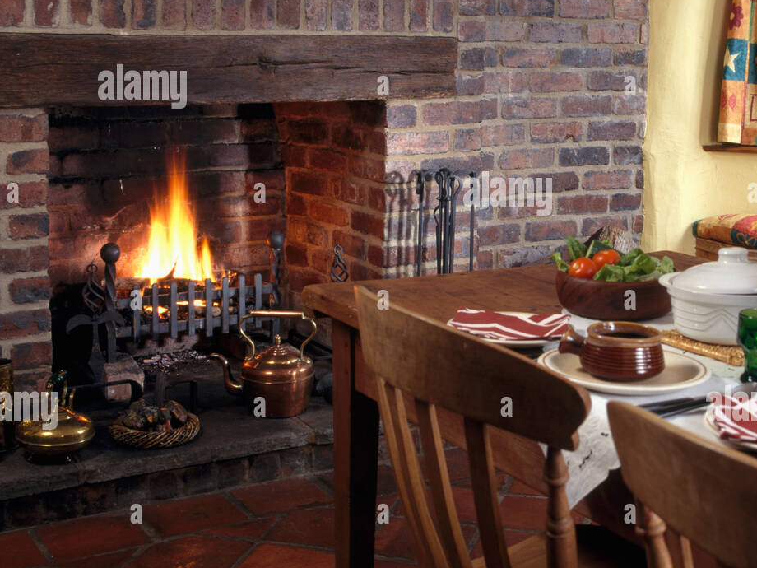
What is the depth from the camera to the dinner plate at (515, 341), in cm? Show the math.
Edge pixels: (459, 330), (560, 339)
Real span across the line of sight ~ 15.8 cm
Apparent span = sqrt((560 - 459)**2 + (339 - 330)**2) = 101 px
Focal length ~ 1120 px
Depth = focal length * real span / apparent span = 1120 * 15.8 / 101 = 175.2 cm
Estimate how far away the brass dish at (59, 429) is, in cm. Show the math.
Edge pixels: (52, 376), (87, 445)
Real span across the line of sight ~ 20.3 cm
Apparent span = sqrt((87 - 52)**2 + (445 - 376)**2) = 77 px
Depth = focal length * real span / apparent span = 1120 * 20.3 / 77 = 295.3 cm
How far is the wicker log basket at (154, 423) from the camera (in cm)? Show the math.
Edge pixels: (109, 427), (200, 427)
Real span across the line of sight ~ 25.3 cm
Apparent span = 200 - 109 = 91 px
Depth = focal length * real span / apparent span = 1120 * 25.3 / 91 = 311.4 cm
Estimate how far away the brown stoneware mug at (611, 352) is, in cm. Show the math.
Edge pixels: (558, 351), (663, 351)
Real span across the line of sight ~ 14.5 cm
Apparent span = 663 - 558 = 105 px
Depth = focal length * real span / apparent span = 1120 * 14.5 / 105 = 154.7 cm
